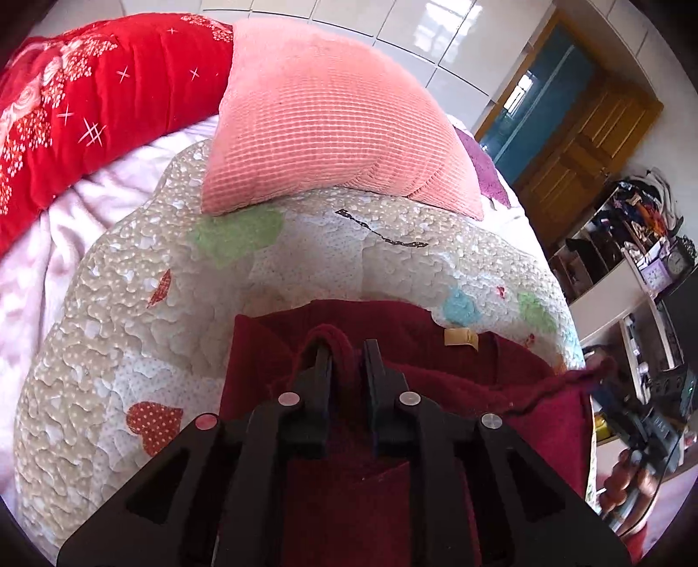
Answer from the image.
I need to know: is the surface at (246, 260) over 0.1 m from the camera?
yes
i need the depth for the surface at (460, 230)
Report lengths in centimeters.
Estimated at 37.1 cm.
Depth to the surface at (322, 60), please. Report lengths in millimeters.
It's roughly 224 mm from the lens.
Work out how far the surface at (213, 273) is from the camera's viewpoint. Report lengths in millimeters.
The surface at (213, 273) sits about 206 mm away.
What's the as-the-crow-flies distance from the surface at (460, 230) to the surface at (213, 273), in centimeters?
Roughly 33.5 cm in a straight line.
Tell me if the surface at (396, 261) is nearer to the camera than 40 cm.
yes
